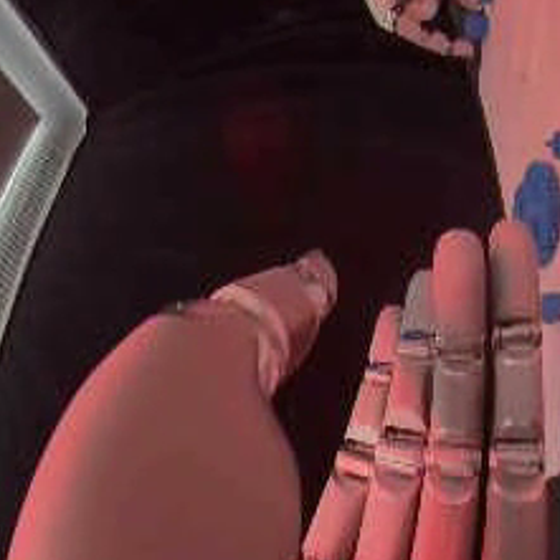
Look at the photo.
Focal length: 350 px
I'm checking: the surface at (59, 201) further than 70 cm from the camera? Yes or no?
Yes.
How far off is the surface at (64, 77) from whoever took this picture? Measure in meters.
1.402 m.
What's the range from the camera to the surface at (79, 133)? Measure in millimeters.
1503 mm.
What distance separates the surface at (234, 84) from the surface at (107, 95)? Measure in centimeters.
78.0 cm.
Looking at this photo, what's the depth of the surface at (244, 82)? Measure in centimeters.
108.9 cm.
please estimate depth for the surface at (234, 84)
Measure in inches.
43.5 in.
